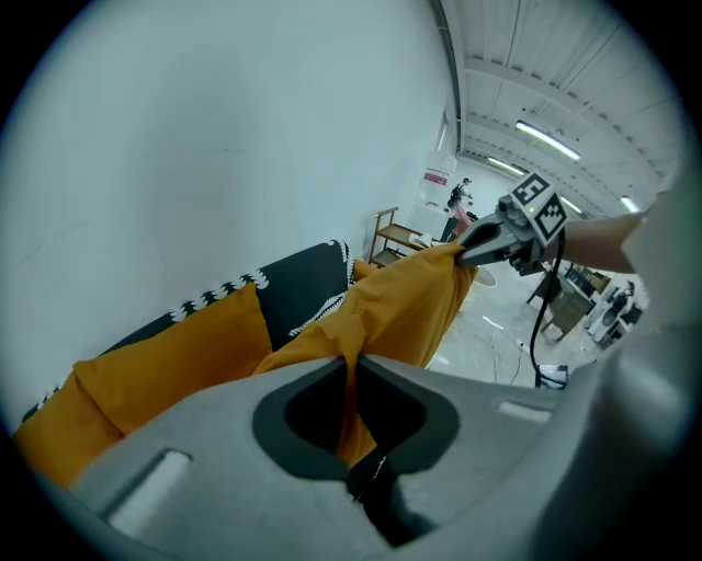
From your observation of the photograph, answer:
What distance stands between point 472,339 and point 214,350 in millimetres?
1860

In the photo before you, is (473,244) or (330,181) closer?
(473,244)

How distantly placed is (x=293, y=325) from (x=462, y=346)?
144.8 centimetres

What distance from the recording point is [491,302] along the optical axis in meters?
1.790

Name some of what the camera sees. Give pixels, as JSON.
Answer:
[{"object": "cushion", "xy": [399, 308]}]

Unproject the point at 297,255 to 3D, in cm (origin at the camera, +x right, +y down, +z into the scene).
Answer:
(-21.9, -10.0, 67.1)

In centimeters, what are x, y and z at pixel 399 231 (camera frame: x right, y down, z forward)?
(35.6, -34.5, 113.2)

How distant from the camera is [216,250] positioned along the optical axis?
1.298 feet

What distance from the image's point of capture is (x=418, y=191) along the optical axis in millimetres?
1316

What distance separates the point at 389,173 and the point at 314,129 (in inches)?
29.97

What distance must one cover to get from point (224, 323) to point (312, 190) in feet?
1.837

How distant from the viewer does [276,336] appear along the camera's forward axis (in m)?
0.587

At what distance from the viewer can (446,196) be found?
1.252 m

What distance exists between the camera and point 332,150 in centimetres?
58.4

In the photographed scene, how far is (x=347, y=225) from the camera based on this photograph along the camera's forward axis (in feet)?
3.003

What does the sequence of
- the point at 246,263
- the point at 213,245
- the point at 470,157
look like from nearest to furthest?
the point at 213,245 < the point at 246,263 < the point at 470,157

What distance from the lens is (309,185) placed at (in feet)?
1.923

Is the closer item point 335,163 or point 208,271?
point 208,271
